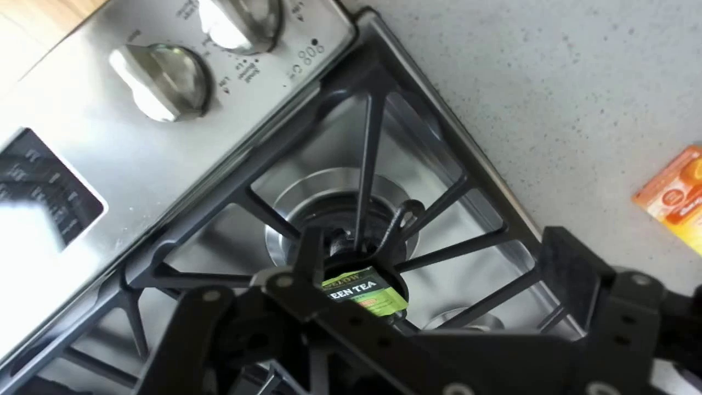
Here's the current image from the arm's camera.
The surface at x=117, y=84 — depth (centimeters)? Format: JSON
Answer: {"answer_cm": 28.1}
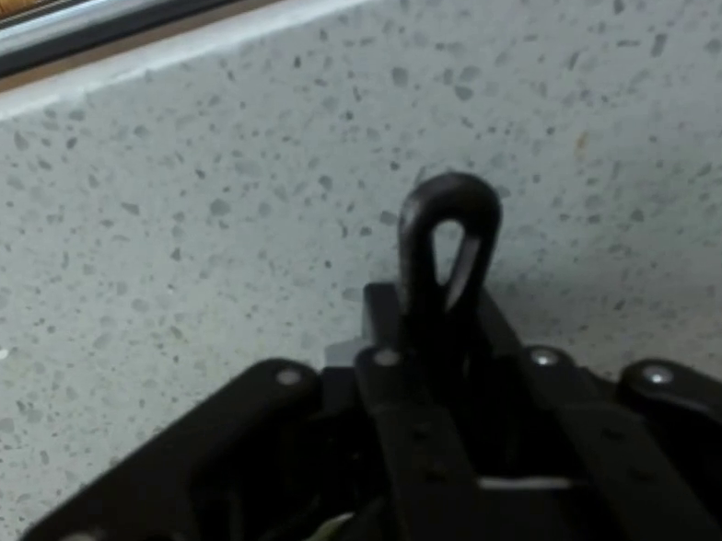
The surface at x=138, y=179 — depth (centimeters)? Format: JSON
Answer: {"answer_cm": 15.0}
